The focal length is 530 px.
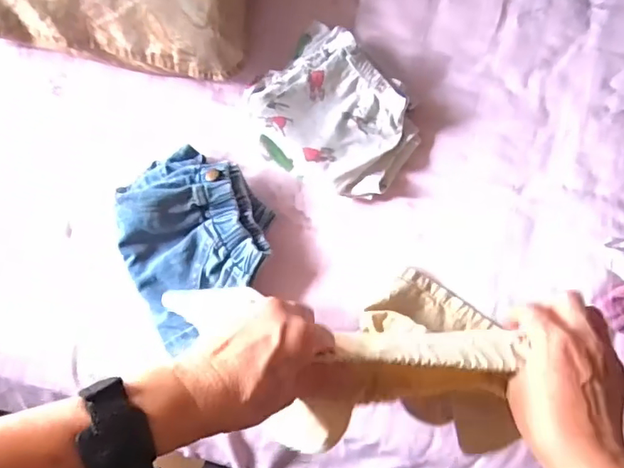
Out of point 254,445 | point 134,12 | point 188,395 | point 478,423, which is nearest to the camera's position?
point 188,395

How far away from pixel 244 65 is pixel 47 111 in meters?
0.263

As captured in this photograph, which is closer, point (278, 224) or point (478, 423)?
point (478, 423)

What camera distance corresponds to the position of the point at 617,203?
2.024 feet

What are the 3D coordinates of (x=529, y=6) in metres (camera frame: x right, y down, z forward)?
(0.266, -0.278, 0.652)

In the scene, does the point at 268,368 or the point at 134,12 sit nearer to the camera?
the point at 268,368

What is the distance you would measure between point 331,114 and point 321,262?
6.88 inches

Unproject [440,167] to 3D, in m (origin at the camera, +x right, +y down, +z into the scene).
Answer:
(0.155, -0.080, 0.642)

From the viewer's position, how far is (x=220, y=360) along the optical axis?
0.329m

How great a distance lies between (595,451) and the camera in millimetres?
333

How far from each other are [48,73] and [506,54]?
0.571m

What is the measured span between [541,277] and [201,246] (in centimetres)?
39.4

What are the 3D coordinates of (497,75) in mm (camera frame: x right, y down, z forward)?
(225, -192, 648)

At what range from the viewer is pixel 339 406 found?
1.251 ft

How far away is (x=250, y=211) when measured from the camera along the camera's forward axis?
61.8 centimetres

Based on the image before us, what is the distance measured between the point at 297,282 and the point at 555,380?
348 mm

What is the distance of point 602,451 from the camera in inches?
13.11

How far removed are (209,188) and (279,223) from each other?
10.1 cm

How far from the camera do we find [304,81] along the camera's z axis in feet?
2.005

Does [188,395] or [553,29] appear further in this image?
[553,29]

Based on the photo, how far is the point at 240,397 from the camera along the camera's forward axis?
31.9 centimetres

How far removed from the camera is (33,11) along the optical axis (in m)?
0.618

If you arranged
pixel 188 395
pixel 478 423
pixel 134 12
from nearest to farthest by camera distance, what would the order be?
pixel 188 395 → pixel 478 423 → pixel 134 12
